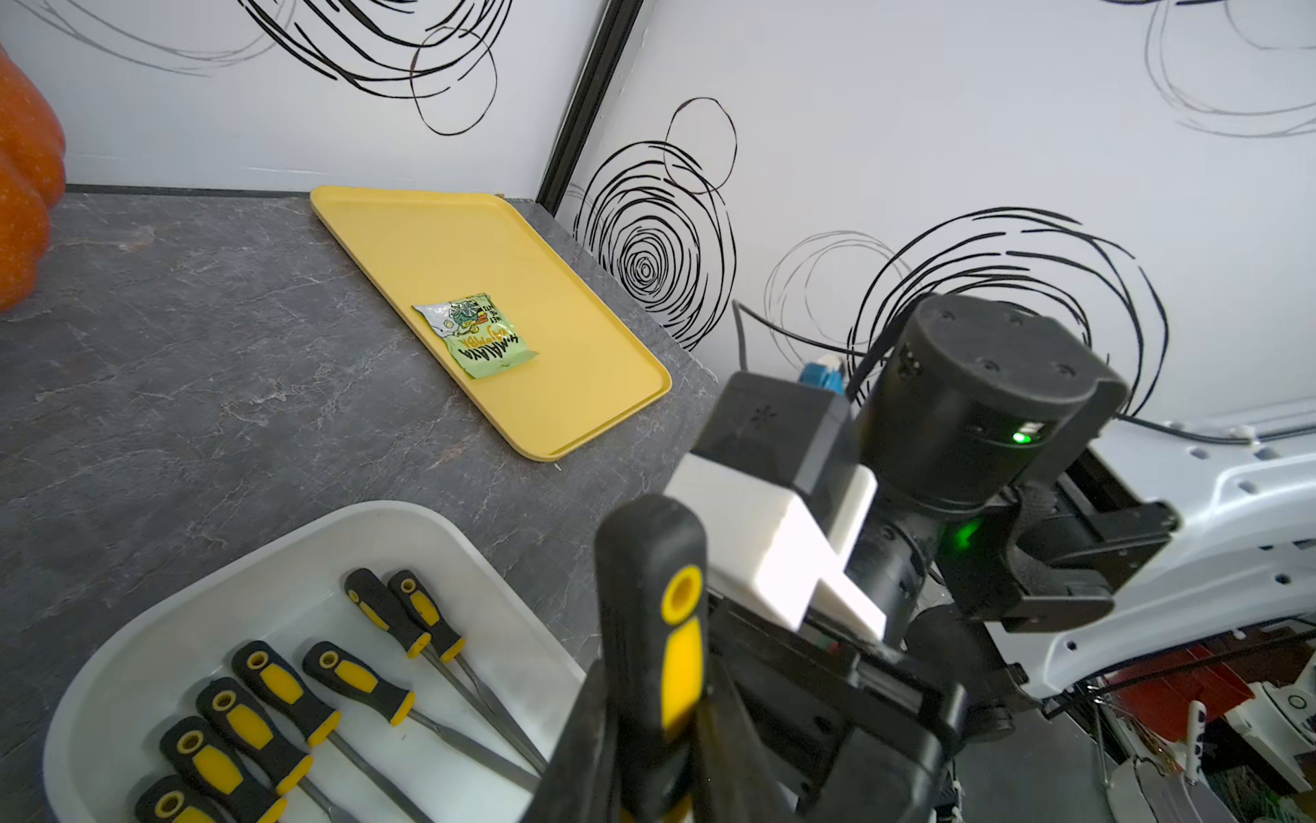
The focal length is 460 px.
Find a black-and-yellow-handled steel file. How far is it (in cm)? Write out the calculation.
Location: (226, 704)
Edges: (208, 685), (299, 780)
Apparent size = sqrt((299 - 208)^2 + (780 - 685)^2) = 132 px
True size ≈ 6.2 cm
Distance from the camera = focal length * true size / apparent size = 460 * 6.2 / 132 = 21.6 cm
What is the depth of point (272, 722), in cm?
22.6
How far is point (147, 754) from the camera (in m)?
0.208
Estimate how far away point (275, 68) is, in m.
0.435
